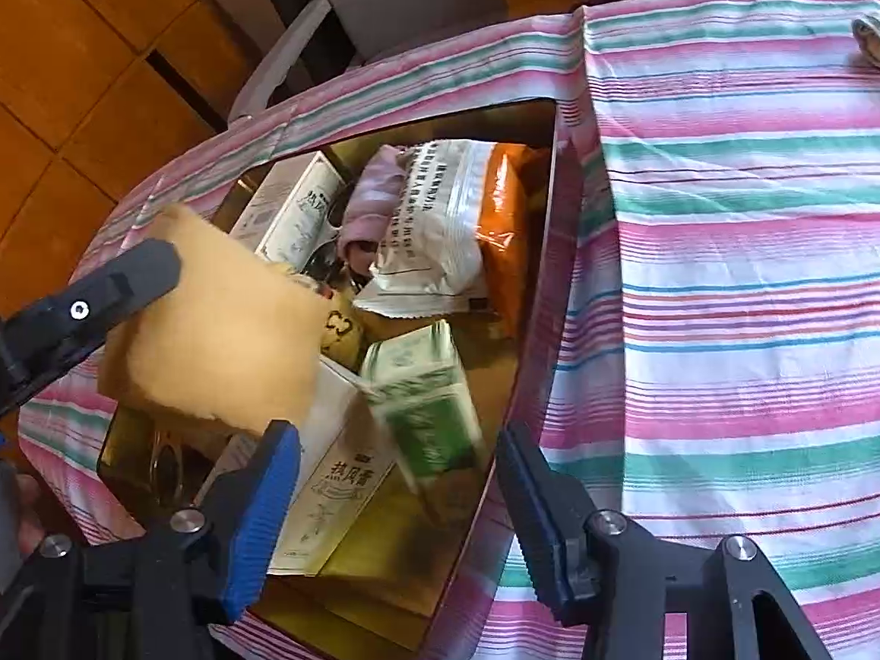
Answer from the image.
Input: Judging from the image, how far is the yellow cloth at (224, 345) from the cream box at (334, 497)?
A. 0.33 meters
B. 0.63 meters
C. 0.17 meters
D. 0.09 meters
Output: D
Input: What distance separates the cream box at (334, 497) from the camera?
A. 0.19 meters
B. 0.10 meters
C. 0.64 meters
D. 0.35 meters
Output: A
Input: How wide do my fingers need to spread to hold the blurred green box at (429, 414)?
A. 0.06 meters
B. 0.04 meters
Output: B
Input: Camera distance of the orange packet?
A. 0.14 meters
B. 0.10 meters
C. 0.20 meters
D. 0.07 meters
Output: C
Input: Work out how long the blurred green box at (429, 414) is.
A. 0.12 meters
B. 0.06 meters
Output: B
